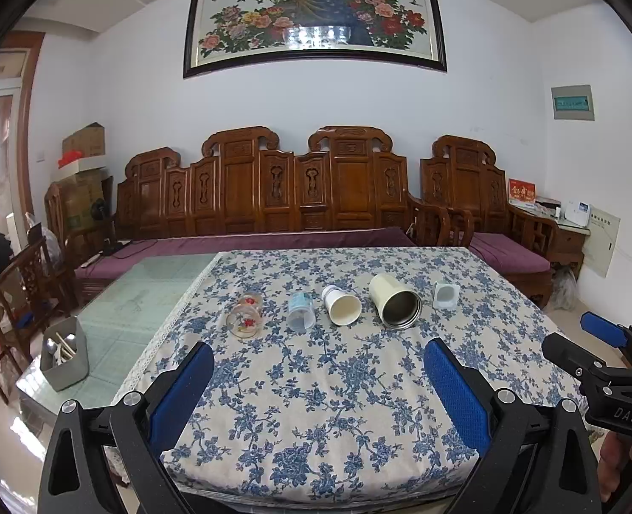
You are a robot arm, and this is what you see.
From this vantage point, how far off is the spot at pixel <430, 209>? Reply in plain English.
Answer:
Approximately 4 ft.
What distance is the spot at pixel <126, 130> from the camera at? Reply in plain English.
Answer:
Approximately 5 ft.
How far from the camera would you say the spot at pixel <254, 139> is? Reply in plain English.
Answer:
It's 5 ft away.
